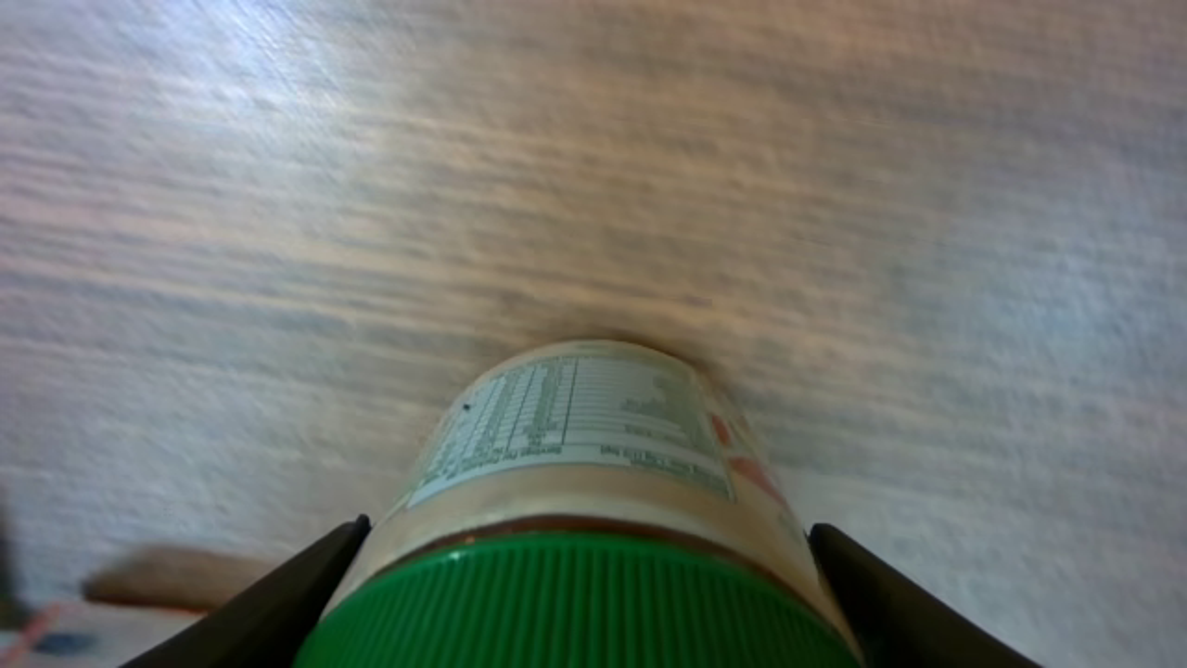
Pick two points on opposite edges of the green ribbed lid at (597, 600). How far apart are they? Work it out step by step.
Physical span ≈ 4.8 cm
Endpoints: (345, 600), (794, 600)
Apparent span = 794 - 345 = 449 px
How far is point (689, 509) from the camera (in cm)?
7.0
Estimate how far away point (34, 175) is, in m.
0.110
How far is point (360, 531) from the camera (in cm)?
9.0
